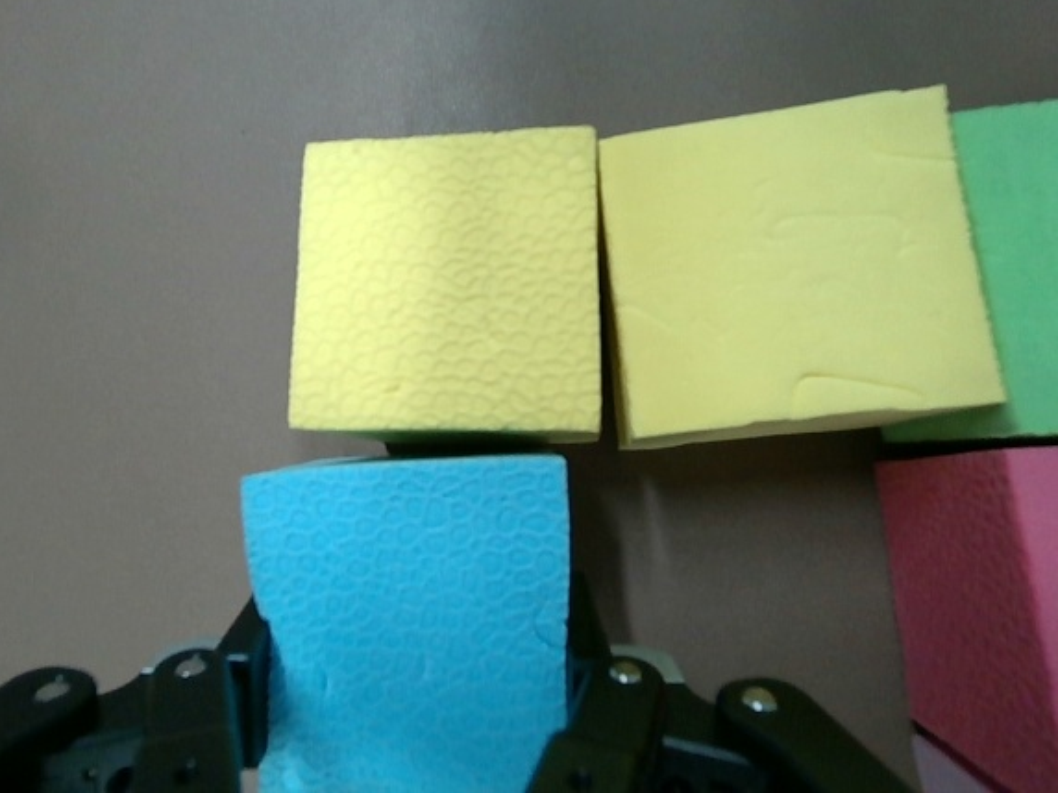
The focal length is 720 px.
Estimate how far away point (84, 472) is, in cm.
21.2
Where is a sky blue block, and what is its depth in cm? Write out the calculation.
Position in the image: (411, 579)
Edges: (272, 631), (566, 622)
Size in the image = √((566 − 272)² + (631 − 622)²) = 294 px
True size ≈ 5.3 cm
Depth = focal length × true size ÷ size in the image = 720 × 5.3 ÷ 294 = 13.0 cm
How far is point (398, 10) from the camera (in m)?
0.220
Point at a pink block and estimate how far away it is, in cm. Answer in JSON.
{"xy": [970, 516], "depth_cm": 13.1}
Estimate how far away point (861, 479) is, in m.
0.176
